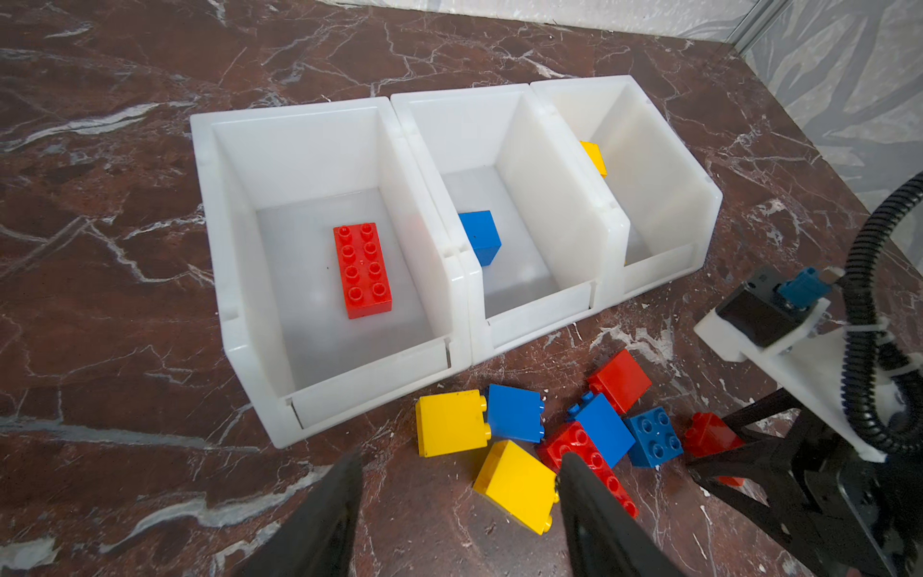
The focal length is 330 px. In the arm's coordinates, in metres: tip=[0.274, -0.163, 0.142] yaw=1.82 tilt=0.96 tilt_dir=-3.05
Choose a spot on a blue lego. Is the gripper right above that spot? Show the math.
Blue lego: at (658, 445)
Where the gripper would land: (411, 471)
Error right in the picture ≈ 0.172 m
Error up in the picture ≈ 0.013 m
Picture right, in the arm's axes = (cos(yaw), sin(yaw)) = (cos(1.82), sin(1.82)) = (-0.247, 0.969)
Picture up, in the arm's axes = (-sin(yaw), cos(yaw)) = (-0.969, -0.247)
Move = error right × picture right + error up × picture up = 0.172 × (-0.247, 0.969) + 0.013 × (-0.969, -0.247) = (-0.055, 0.163) m
Goal = tip + move = (0.274, -0.163) + (-0.055, 0.163) = (0.219, 0.000) m
Distance to move = √((-0.055)² + 0.163²) = 0.172 m
Lined up (within 0.02 m)? 0.172 ≥ 0.02, so no
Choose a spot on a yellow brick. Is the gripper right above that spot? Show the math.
Yellow brick: at (514, 482)
Where the gripper would land: (411, 471)
Error right in the picture ≈ 0.058 m
Error up in the picture ≈ -0.006 m
Picture right, in the arm's axes = (cos(yaw), sin(yaw)) = (cos(1.82), sin(1.82)) = (-0.247, 0.969)
Picture up, in the arm's axes = (-sin(yaw), cos(yaw)) = (-0.969, -0.247)
Move = error right × picture right + error up × picture up = 0.058 × (-0.247, 0.969) + (-0.006) × (-0.969, -0.247) = (-0.009, 0.058) m
Goal = tip + move = (0.274, -0.163) + (-0.009, 0.058) = (0.265, -0.105) m
Distance to move = √((-0.009)² + 0.058²) = 0.059 m
Lined up (within 0.02 m)? 0.059 ≥ 0.02, so no
